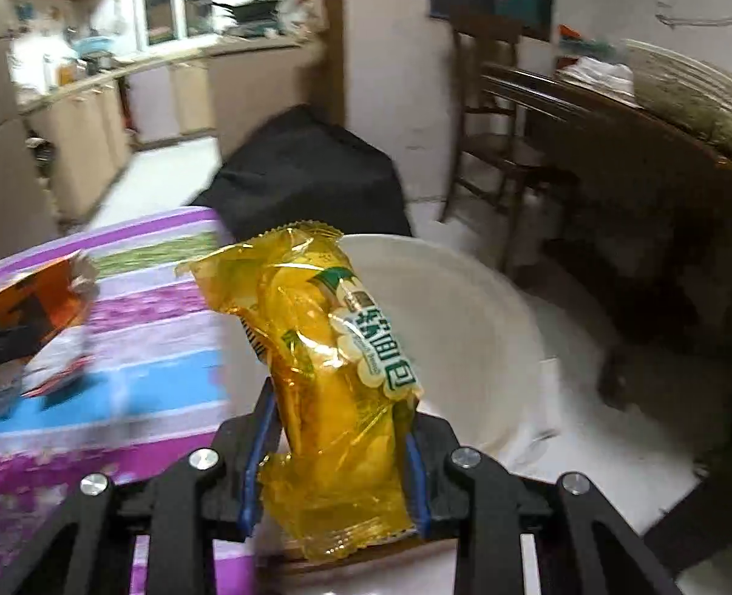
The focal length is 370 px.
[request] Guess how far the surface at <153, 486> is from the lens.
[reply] 65 millimetres.
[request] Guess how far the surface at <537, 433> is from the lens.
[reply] 226 millimetres.
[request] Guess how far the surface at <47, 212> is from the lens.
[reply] 1082 millimetres.
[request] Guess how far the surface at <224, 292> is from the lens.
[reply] 115 millimetres.
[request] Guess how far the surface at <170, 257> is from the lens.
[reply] 445 millimetres.
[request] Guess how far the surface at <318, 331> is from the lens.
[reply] 103 millimetres.
